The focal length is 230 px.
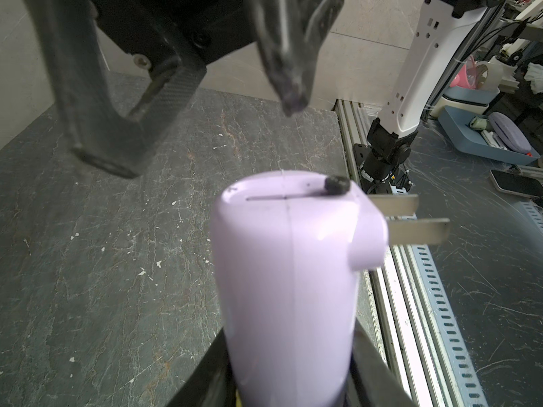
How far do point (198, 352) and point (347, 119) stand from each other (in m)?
0.642

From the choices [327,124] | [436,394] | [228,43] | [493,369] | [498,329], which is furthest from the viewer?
[327,124]

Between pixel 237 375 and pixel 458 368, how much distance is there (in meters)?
0.445

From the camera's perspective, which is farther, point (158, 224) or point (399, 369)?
point (158, 224)

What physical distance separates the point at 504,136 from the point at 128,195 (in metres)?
1.028

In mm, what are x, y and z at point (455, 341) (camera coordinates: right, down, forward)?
(304, 212, 356)

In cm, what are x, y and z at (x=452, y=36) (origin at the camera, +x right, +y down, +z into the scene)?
(23.8, -20.5, 26.9)

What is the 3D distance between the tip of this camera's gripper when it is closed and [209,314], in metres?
0.292

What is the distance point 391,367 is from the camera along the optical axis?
13.35 inches

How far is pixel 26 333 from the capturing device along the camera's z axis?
0.324 meters

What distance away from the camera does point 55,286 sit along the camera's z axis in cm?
35.6

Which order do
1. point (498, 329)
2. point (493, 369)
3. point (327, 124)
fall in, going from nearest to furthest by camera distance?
point (493, 369) → point (498, 329) → point (327, 124)

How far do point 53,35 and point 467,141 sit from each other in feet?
2.787

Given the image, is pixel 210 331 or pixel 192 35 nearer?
pixel 192 35

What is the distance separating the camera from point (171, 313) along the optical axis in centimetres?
34.9

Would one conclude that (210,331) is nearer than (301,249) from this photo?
No

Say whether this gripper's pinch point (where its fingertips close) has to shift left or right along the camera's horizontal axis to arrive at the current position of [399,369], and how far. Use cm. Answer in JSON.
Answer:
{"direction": "right", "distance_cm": 18.2}

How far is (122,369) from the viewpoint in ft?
1.018

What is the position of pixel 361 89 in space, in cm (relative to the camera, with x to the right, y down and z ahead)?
(29.8, -35.0, 71.0)

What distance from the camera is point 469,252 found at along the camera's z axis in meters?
0.453

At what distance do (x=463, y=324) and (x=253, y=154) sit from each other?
0.515 meters

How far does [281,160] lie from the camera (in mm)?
545

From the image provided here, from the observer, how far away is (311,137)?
1.987ft

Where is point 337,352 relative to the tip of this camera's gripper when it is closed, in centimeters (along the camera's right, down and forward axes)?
(0.8, -1.0, -3.7)

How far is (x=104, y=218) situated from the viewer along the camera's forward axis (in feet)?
1.379

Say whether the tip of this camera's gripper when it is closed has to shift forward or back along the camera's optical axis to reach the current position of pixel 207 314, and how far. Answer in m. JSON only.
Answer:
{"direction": "forward", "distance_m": 0.255}

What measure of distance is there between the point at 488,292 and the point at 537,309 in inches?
3.74
